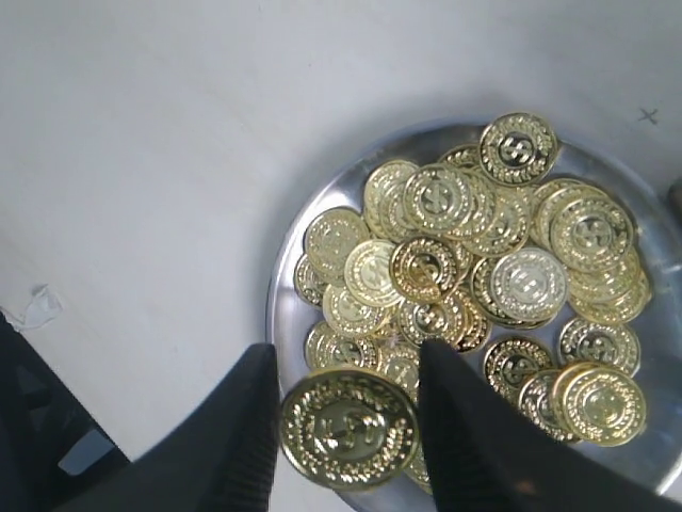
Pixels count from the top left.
From where this photo was taken, how far away is pixel (583, 277)? -> 24.2cm
Order pixel (648, 470) and pixel (227, 252) by distance to the camera: which is closest? -> pixel (648, 470)
How far is it from pixel (583, 277) over to pixel (36, 303)? -> 31.5cm
Could you estimate how far pixel (513, 233) is from the camera? -> 24.9cm
Out of pixel (279, 434) and pixel (324, 72), which one is the farther away? -> pixel (324, 72)
Distance between pixel (648, 470) and pixel (227, 252) please -> 22.9cm
